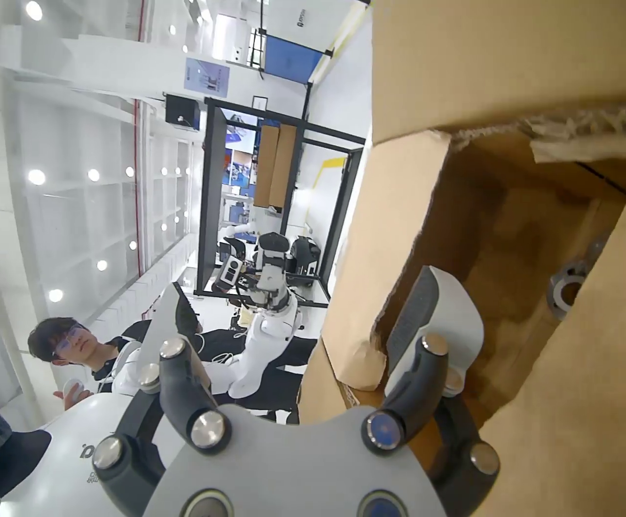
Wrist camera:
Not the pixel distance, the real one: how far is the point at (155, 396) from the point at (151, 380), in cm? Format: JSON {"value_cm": 0.7}
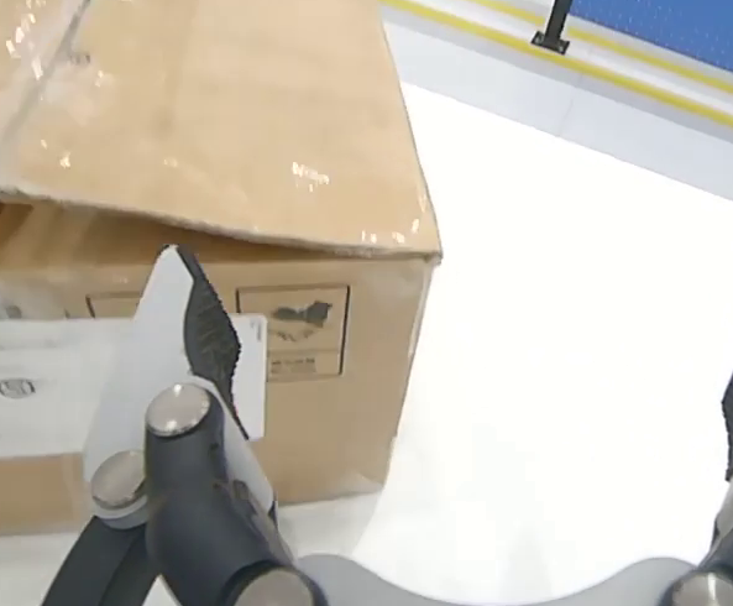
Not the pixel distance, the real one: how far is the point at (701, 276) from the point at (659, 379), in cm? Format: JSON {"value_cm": 11.9}
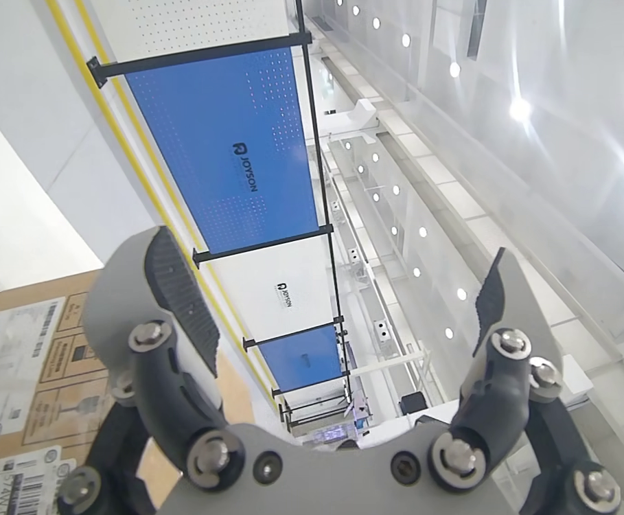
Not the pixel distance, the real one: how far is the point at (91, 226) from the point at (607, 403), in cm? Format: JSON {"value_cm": 818.3}
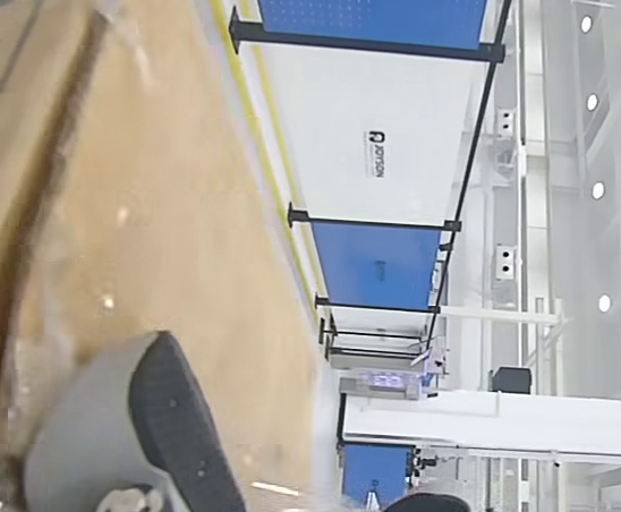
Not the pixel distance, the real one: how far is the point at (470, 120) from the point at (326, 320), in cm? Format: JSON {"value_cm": 299.1}
